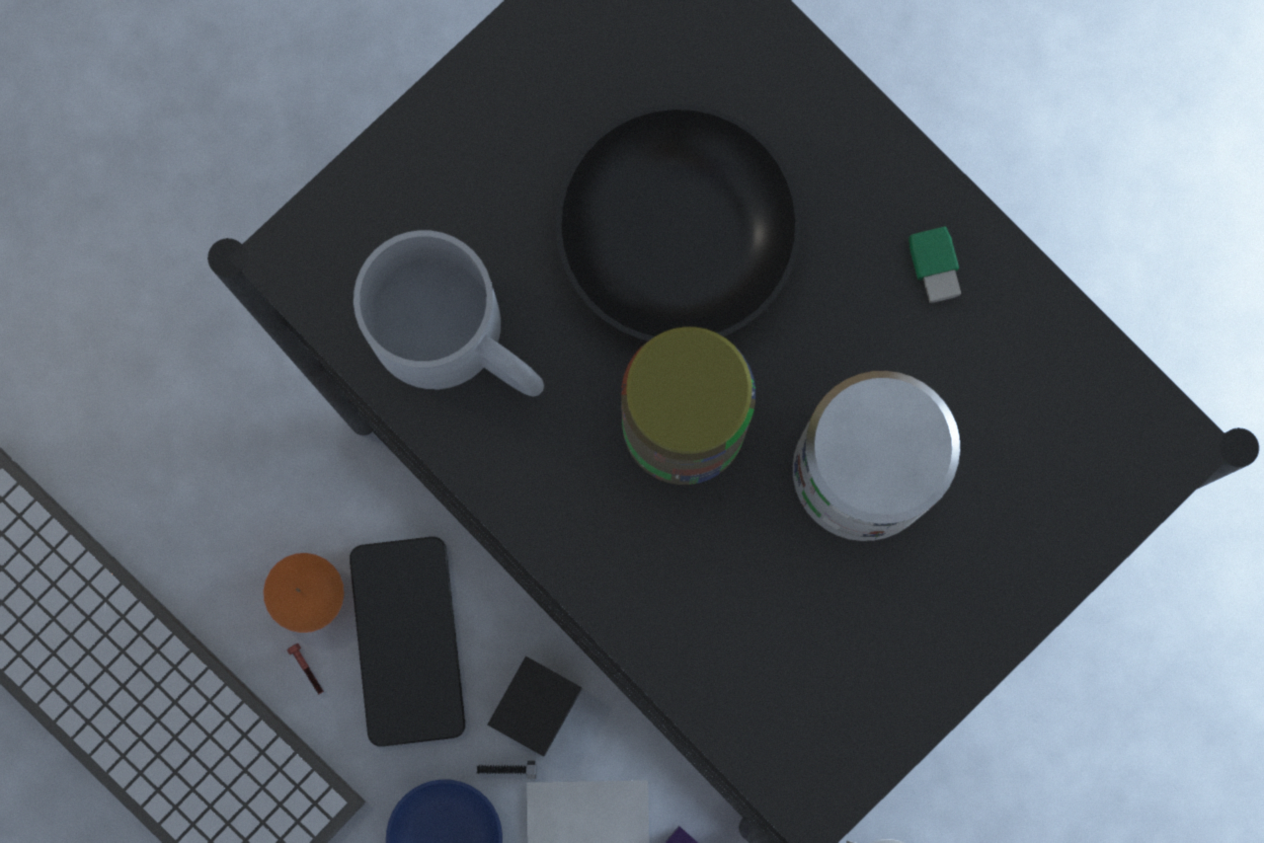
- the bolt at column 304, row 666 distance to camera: 201 cm
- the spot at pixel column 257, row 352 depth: 205 cm
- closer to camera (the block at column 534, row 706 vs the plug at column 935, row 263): the plug
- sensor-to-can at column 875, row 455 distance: 123 cm
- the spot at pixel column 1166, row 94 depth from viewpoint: 208 cm
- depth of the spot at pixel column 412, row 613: 201 cm
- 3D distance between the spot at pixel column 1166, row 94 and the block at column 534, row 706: 70 cm
